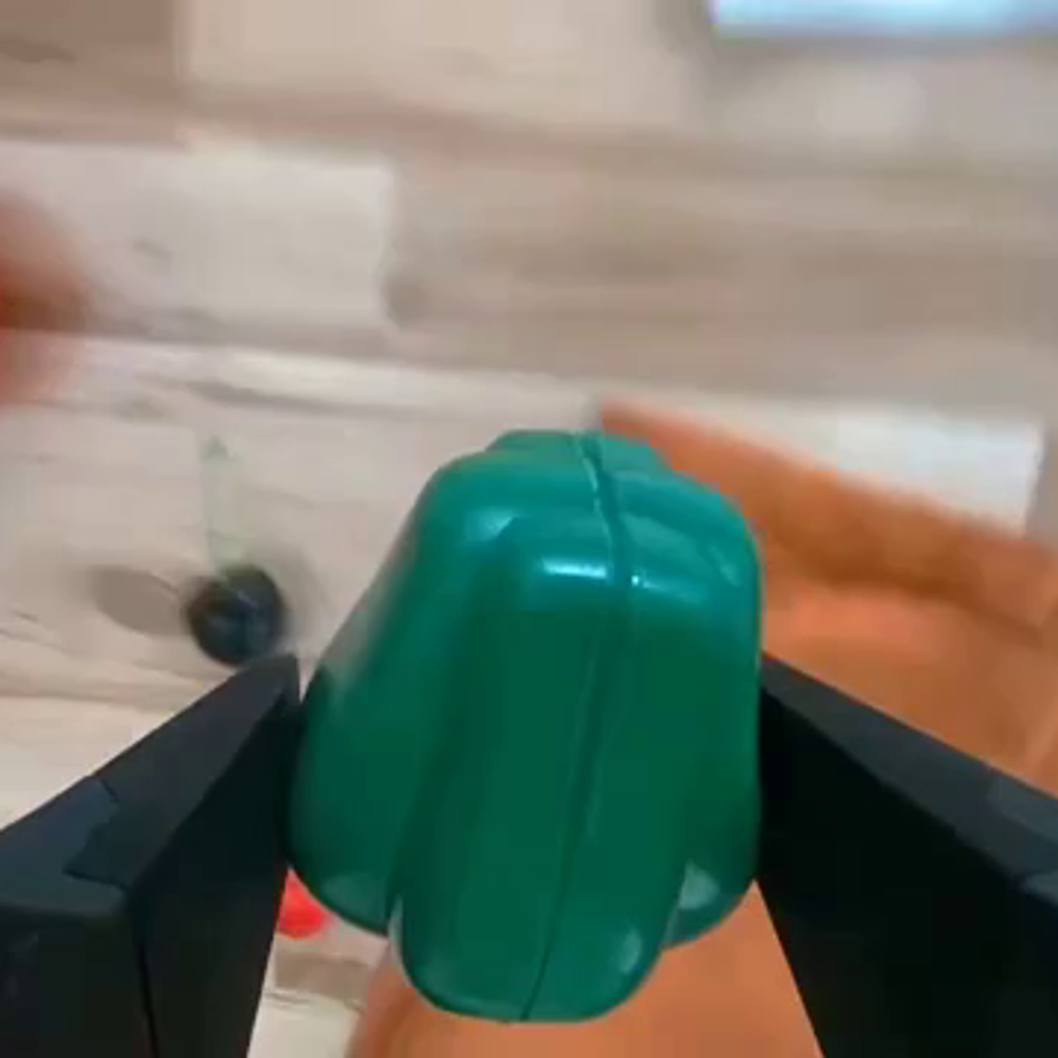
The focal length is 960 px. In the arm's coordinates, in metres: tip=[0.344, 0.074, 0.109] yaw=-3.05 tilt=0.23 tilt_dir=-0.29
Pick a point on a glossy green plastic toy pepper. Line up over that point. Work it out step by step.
Glossy green plastic toy pepper: pixel (533, 721)
Spot straight below the gripper: (525, 691)
Gap right in the image ≈ 0.003 m
Gap up in the image ≈ 0.011 m, after correcting for the viewing angle (in raw pixels, the point is below the landing spot)
Image right, in the arm's axes = (cos(yaw), sin(yaw)) = (cos(-3.05), sin(-3.05)) = (-0.996, -0.091)
Image up, in the arm's axes = (-sin(yaw), cos(yaw)) = (0.091, -0.996)
Move = gap right * image right + gap up * image up = 0.003 * (-0.996, -0.091) + 0.011 * (0.091, -0.996) = (-0.002, -0.011) m
Target = tip + move = (0.344, 0.074) + (-0.002, -0.011) = (0.342, 0.063) m
Distance to move = sqrt((-0.002)^2 + (-0.011)^2) = 0.011 m
Lined up already (within 0.02 m)? 0.011 < 0.02, so yes
